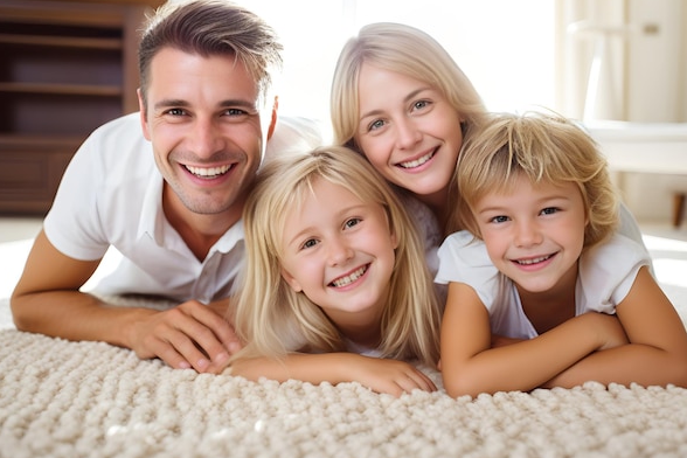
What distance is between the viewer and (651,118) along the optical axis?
3878mm

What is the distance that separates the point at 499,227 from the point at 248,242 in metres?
0.42

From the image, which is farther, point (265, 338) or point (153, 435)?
point (265, 338)

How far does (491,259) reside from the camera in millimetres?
1047

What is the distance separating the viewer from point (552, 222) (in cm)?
101

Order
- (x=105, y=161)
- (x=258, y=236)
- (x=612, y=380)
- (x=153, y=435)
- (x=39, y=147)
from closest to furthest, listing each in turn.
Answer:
(x=153, y=435) → (x=612, y=380) → (x=258, y=236) → (x=105, y=161) → (x=39, y=147)

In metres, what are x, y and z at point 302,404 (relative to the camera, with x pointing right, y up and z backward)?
(-0.05, -0.23, -0.90)

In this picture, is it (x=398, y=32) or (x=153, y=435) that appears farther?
(x=398, y=32)

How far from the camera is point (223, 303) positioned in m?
1.29

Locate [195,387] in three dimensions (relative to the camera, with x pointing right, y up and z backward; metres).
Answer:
(-0.21, -0.23, -1.00)

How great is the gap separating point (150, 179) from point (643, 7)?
3.41 meters

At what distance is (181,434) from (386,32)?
80 cm

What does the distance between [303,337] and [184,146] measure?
38 cm

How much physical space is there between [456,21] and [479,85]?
36 centimetres

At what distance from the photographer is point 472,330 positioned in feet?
3.29

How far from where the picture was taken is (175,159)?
122 cm

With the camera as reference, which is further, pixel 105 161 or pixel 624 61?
pixel 624 61

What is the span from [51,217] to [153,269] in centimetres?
23

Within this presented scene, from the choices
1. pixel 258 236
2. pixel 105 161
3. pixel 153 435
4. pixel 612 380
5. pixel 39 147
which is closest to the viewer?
pixel 153 435

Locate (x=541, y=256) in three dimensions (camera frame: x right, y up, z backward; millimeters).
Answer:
(290, -40, -1020)

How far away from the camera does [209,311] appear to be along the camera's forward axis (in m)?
1.16

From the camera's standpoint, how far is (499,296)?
1.08 meters

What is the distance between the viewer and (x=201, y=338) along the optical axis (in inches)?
43.8
